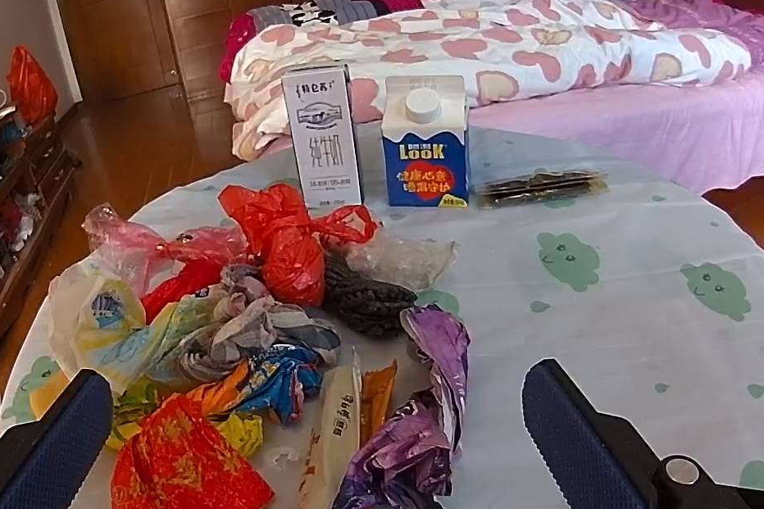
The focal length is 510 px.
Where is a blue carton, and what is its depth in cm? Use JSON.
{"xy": [426, 149], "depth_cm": 42.4}
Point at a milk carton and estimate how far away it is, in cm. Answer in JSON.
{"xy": [325, 137], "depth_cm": 43.9}
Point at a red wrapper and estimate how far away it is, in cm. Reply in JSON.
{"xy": [184, 481], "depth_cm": 19.9}
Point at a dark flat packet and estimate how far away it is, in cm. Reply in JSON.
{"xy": [545, 186], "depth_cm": 41.2}
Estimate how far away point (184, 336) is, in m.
0.282
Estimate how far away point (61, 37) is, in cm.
357.2
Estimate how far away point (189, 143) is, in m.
2.661
